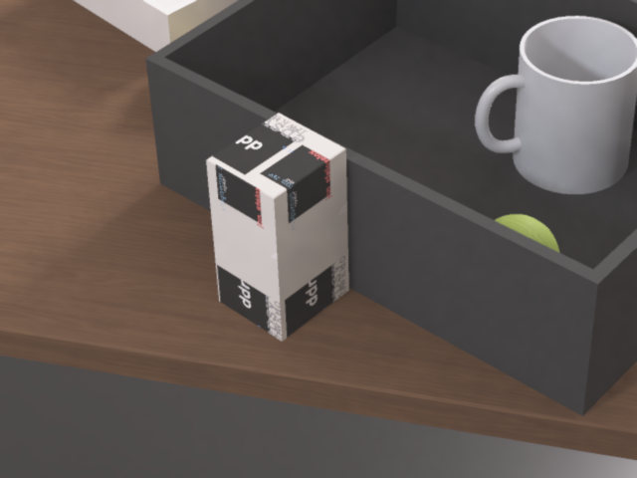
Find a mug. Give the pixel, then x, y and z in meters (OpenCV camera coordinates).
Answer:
[566, 115], at (0.186, -0.093, 1.217)

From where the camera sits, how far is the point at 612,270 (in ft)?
3.353

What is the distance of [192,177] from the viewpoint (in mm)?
1258

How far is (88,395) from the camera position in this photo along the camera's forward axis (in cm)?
200.8

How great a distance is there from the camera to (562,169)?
1251 mm

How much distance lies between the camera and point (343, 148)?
1.105 metres

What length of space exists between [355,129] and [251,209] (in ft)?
0.865

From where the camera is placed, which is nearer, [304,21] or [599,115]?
[599,115]

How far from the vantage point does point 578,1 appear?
1293 mm

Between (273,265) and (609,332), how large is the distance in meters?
0.230

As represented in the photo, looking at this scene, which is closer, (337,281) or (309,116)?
(337,281)

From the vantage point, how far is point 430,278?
1.123 meters

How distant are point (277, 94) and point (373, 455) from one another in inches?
27.20

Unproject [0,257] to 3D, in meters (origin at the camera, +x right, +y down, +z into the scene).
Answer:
(-0.241, 0.014, 1.231)

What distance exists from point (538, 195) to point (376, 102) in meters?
0.178

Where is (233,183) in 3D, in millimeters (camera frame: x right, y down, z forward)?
(-57, -37, 1092)

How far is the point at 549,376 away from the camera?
1092 mm

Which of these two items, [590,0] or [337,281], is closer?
[337,281]
